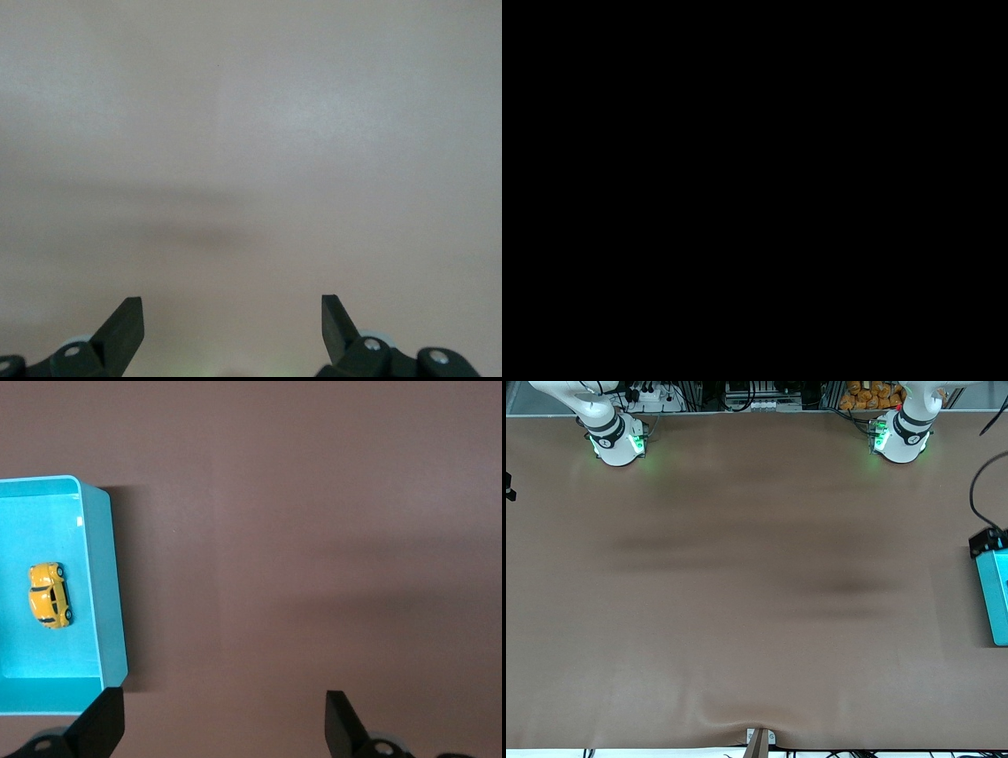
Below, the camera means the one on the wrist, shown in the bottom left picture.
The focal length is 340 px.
The maximum extent of the car at (49, 596) is roughly 10 centimeters.
